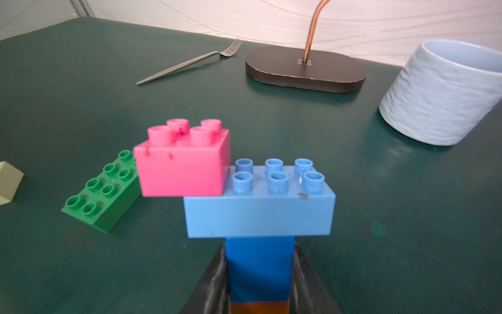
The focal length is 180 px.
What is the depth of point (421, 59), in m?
0.202
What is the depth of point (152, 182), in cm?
6.9
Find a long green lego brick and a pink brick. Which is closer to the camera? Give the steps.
Long green lego brick: at (98, 206), depth ≈ 14.1 cm
Pink brick: at (183, 156), depth ≈ 6.6 cm
Comparison: 6.6 < 14.1
Closer: pink brick
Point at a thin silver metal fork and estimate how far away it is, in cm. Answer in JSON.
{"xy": [230, 50], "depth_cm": 41.9}
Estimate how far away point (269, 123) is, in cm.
25.4
